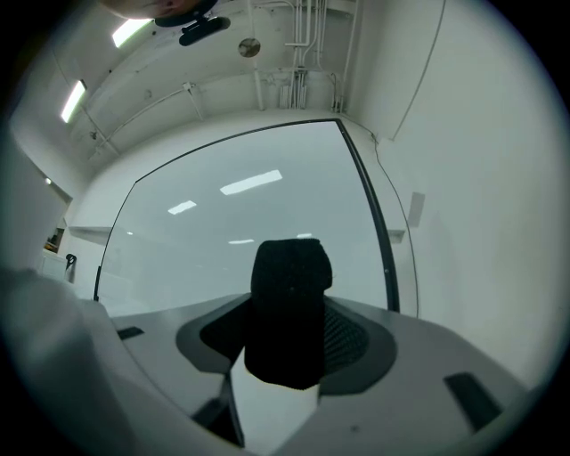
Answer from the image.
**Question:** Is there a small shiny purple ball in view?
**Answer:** No.

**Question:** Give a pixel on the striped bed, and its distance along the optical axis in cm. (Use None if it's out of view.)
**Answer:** None

**Question:** Identify whichever of the surface at (307, 190) and the surface at (323, 151) lies farther from the camera.
**Answer:** The surface at (323, 151).

**Question:** Is the whiteboard @ (223, 232) out past 11 centimeters from the camera? (Use None if it's out of view.)
**Answer:** Yes.

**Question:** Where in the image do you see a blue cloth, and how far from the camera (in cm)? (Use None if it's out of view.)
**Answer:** None

